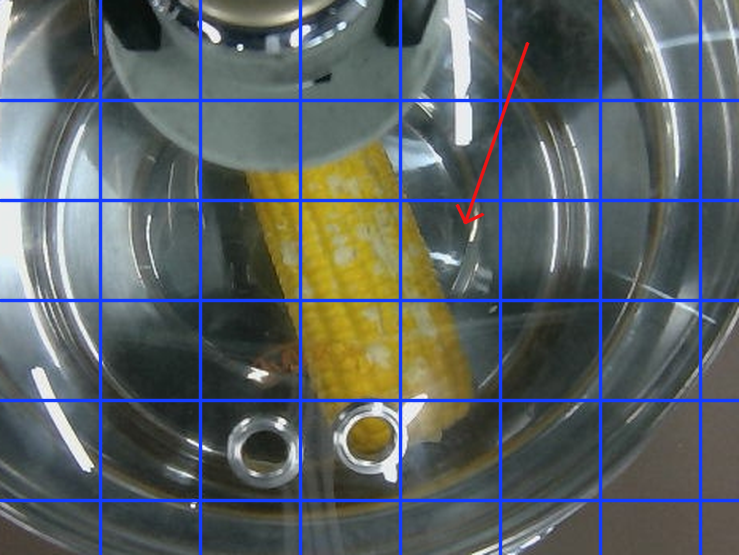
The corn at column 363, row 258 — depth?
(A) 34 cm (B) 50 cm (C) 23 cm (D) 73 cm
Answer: (C)
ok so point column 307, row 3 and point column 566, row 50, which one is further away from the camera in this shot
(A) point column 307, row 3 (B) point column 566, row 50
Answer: (B)
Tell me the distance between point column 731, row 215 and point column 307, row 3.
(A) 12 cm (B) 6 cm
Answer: (A)
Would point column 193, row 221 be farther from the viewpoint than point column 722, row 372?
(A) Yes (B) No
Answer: (B)
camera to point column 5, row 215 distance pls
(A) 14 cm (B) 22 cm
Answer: (B)
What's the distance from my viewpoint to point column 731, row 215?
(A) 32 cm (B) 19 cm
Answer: (B)
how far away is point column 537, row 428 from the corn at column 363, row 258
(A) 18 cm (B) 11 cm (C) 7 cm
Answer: (C)
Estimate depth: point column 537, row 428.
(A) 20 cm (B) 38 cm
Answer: (A)
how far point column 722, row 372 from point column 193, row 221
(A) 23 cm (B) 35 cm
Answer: (A)
